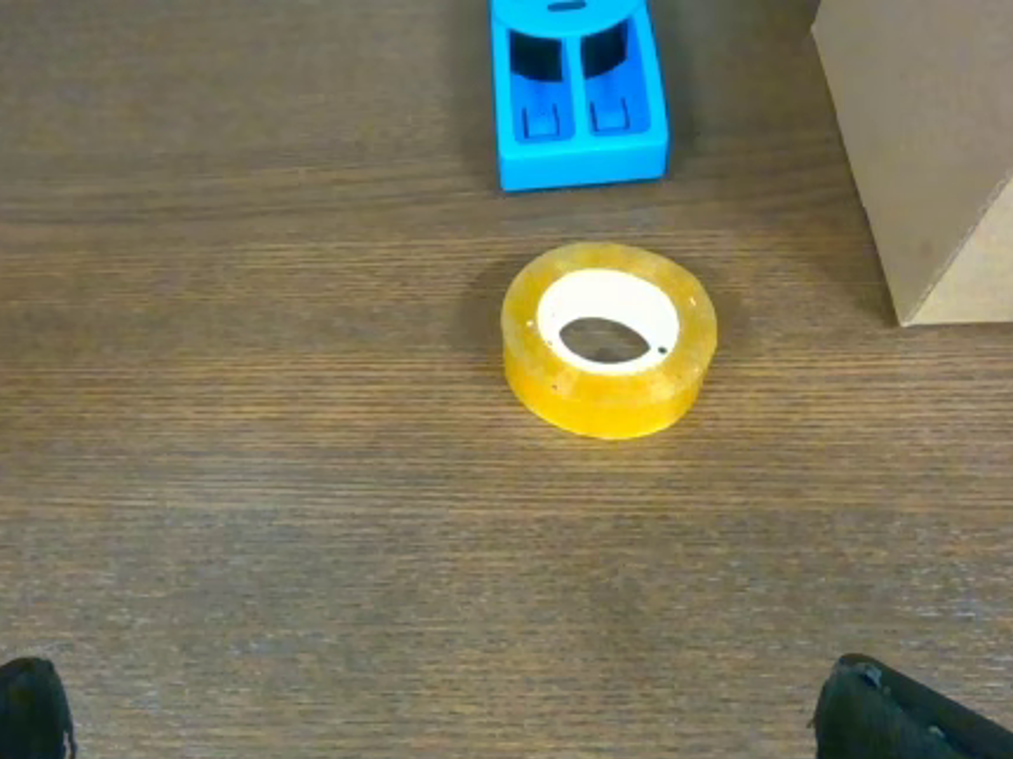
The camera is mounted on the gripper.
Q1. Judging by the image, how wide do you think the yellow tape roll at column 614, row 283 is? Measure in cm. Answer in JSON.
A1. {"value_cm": 5.5}

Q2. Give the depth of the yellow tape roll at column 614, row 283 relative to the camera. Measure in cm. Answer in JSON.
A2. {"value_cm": 21.2}

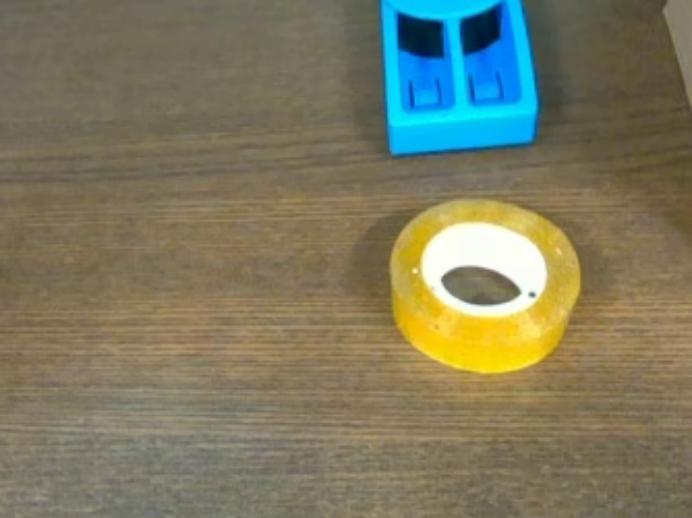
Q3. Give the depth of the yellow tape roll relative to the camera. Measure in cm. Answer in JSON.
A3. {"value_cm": 19.5}

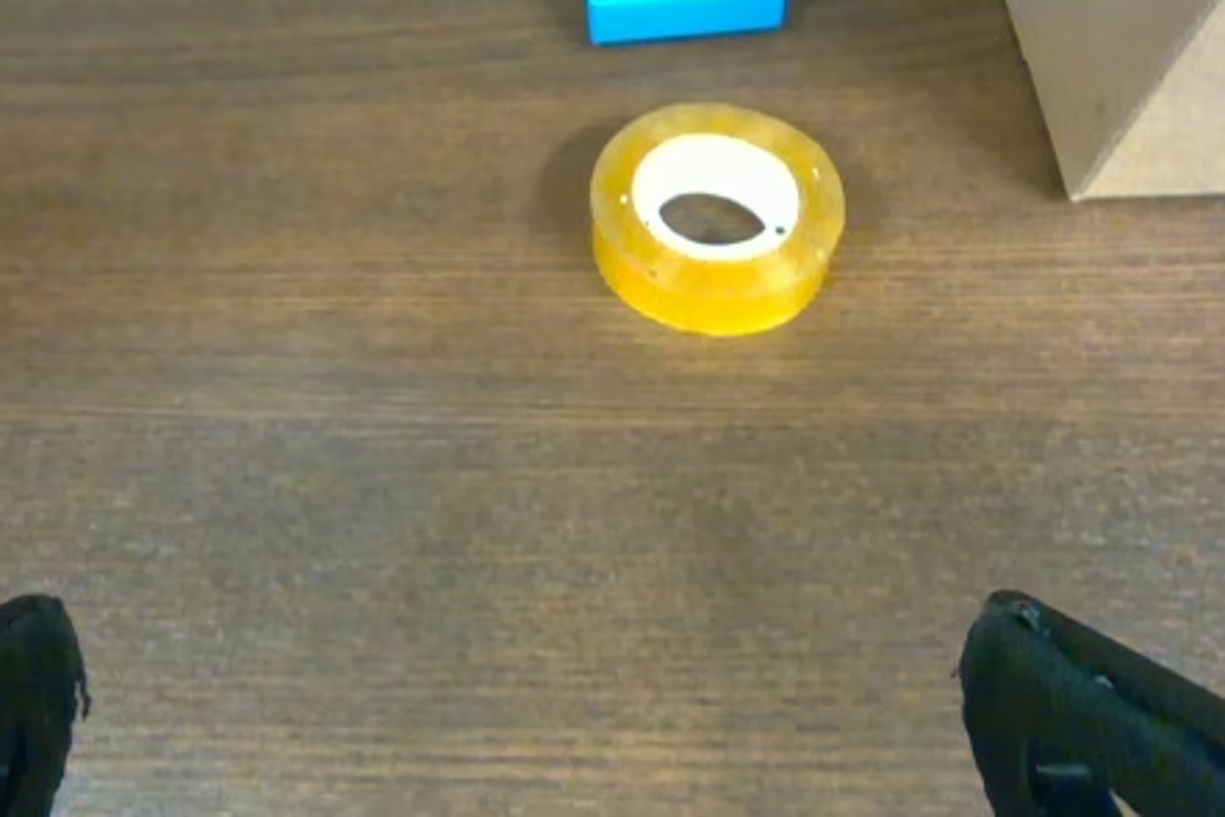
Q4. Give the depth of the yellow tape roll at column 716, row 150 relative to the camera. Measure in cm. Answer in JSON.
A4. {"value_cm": 21.2}

